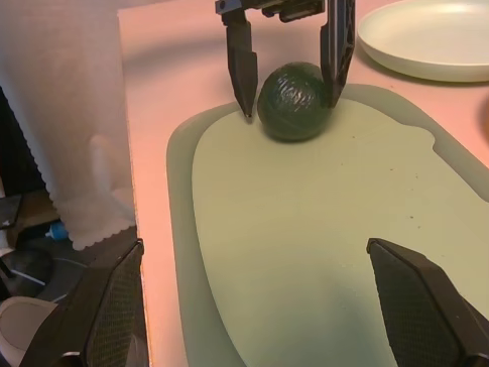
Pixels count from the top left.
Tell me the width of the dark green avocado near <293, 111> in the real world. In mm, please.
52 mm

From the camera, how far is the dark green avocado near <293, 111>? In mm, please.
300 mm

